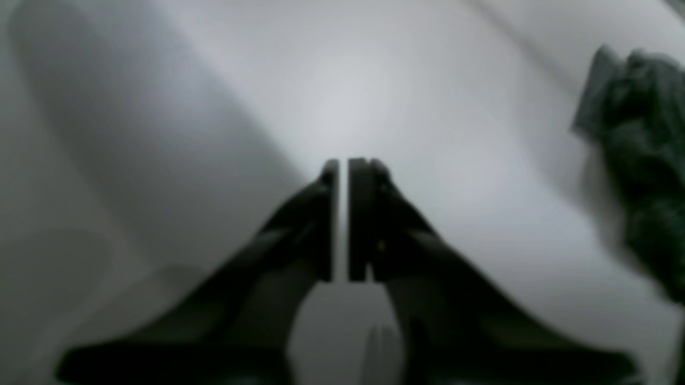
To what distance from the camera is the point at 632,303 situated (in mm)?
222

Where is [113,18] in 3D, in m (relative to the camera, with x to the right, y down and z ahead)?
(-0.173, -0.131, 0.210)

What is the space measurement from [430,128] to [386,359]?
0.172 m

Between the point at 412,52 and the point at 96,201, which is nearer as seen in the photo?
the point at 96,201

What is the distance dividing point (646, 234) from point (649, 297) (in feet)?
0.163

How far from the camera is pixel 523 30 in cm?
29.1

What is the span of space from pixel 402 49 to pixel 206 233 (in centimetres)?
21.6

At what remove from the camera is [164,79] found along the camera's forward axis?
8.04 inches

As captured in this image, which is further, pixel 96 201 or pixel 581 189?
pixel 581 189

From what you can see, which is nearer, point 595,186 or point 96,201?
point 96,201

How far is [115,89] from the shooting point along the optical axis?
196mm

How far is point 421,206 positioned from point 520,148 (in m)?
0.111

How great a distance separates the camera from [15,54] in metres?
0.190

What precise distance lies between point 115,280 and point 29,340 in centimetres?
4.8

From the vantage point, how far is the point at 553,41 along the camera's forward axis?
0.967 ft

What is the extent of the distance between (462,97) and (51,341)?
322mm

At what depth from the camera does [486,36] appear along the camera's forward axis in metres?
0.279

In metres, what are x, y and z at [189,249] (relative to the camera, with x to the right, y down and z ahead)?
(-0.096, 0.033, 0.176)

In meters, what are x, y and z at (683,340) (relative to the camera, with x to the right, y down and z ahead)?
(0.264, 0.114, 0.222)

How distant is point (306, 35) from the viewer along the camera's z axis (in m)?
0.238

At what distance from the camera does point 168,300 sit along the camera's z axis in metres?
0.166
